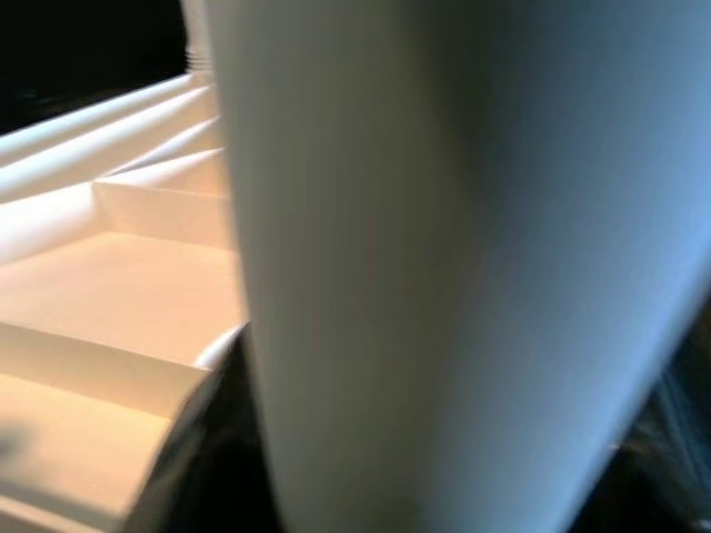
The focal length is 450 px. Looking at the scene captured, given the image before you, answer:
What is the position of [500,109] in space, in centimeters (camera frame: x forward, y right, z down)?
(4.6, 1.5, -1.6)

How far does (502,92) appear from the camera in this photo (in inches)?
1.78

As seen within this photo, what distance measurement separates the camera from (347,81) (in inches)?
1.71

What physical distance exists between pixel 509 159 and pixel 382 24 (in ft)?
0.062

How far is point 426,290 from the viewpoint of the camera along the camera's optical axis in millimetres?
56

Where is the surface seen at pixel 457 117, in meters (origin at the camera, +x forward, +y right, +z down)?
(0.046, 0.010, -0.015)

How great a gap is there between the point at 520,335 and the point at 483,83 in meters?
0.031

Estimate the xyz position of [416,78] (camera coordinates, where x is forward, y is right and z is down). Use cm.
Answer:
(4.5, 0.6, -1.9)

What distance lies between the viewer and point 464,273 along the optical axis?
5.4 centimetres

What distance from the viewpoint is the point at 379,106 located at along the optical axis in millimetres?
47

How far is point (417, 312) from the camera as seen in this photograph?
5.7cm

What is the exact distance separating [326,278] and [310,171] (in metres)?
0.015

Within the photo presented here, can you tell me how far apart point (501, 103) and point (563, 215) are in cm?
1.5

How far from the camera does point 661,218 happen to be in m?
0.053

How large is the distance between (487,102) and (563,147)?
0.010m

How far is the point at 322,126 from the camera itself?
0.152 ft

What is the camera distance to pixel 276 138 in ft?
0.162
